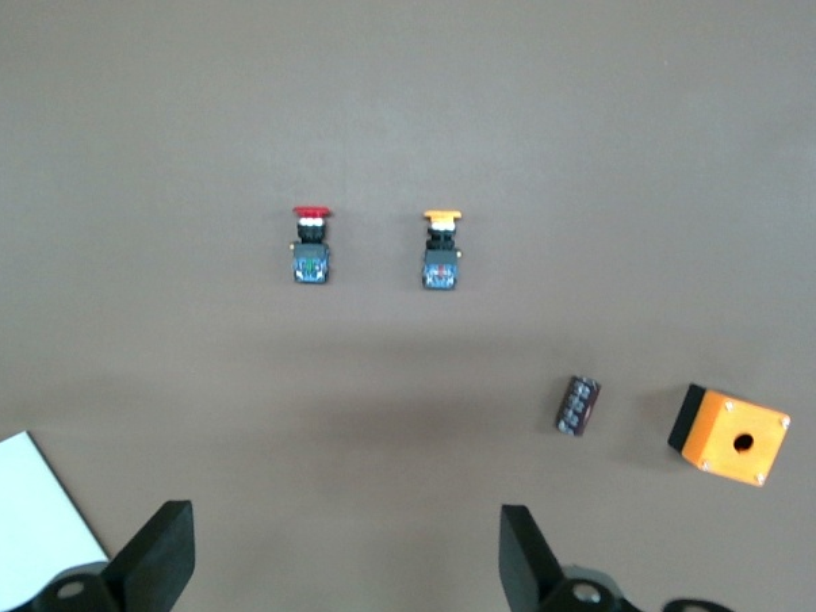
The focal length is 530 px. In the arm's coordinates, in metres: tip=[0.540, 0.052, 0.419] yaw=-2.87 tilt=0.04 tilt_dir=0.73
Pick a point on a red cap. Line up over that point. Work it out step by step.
Red cap: pixel (306, 210)
Where the gripper would land: (385, 330)
Gap right in the image ~ -0.078 m
Gap up in the image ~ 0.130 m
Image right, in the arm's axes = (cos(yaw), sin(yaw)) = (cos(-2.87), sin(-2.87)) = (-0.963, -0.268)
Image up, in the arm's axes = (-sin(yaw), cos(yaw)) = (0.268, -0.963)
Move = gap right * image right + gap up * image up = -0.078 * (-0.963, -0.268) + 0.130 * (0.268, -0.963) = (0.110, -0.104) m
Goal = tip + move = (0.540, 0.052) + (0.110, -0.104) = (0.650, -0.052) m
Distance to move = sqrt(0.110**2 + (-0.104)**2) = 0.151 m
Lined up to begin with (within 0.02 m)? 0.151 >= 0.02, so no
